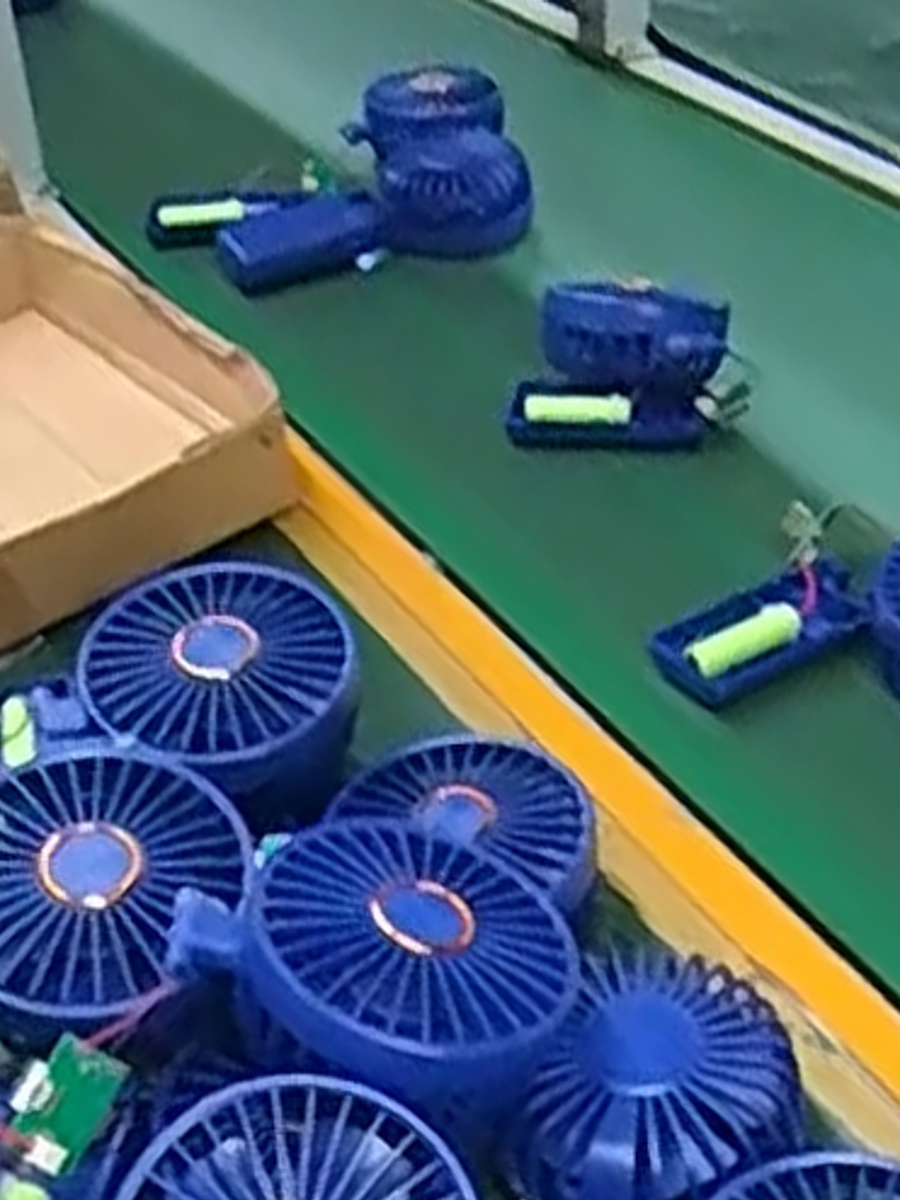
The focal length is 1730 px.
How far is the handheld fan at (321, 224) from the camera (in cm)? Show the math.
Endpoints: (146, 222), (526, 158)
Actual size ≈ 22.7 cm
Apparent size = √((526 − 146)² + (222 − 158)²) = 385 px
Depth = focal length × actual size / apparent size = 1730 × 22.7 / 385 = 102.0 cm
